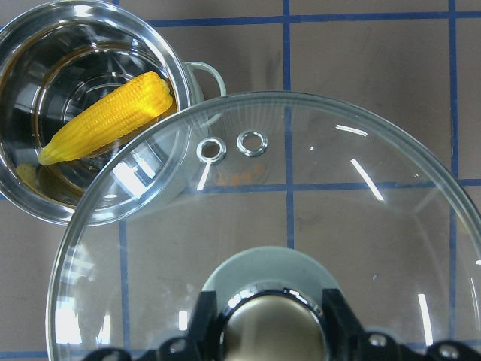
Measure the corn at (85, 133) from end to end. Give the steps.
Actual size: about 18.0 cm
Edges: (39, 162), (166, 84)
Size in the image = sqrt((166 - 39)^2 + (162 - 84)^2) = 149 px
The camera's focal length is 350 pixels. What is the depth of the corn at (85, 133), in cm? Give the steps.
Distance from the camera = focal length * actual size / size in the image = 350 * 18.0 / 149 = 42.3 cm
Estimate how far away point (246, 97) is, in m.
0.21
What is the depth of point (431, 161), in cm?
20.4
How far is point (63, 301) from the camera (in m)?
0.20
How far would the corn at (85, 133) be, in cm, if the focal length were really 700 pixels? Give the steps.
Distance from the camera = focal length * actual size / size in the image = 700 * 18.0 / 149 = 84.6 cm
